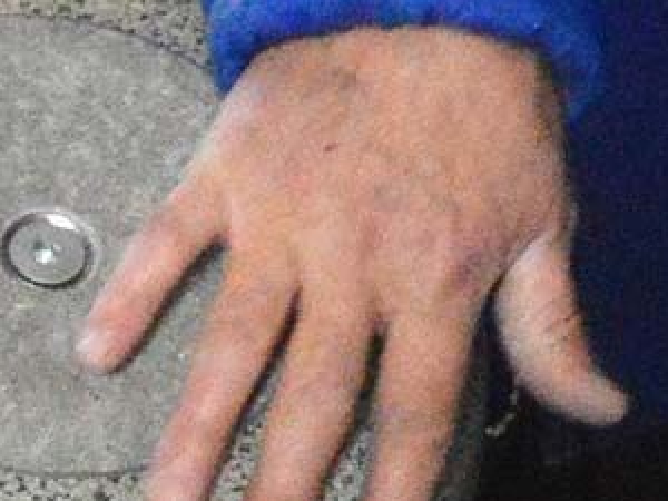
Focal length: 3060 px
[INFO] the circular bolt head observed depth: 94.8 centimeters
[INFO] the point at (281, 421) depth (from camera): 92.3 centimeters
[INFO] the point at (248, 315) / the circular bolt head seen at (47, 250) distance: 6.9 centimeters
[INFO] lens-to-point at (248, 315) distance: 92.2 centimeters
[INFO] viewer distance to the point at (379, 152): 93.3 centimeters
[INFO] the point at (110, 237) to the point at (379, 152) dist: 8.9 centimeters
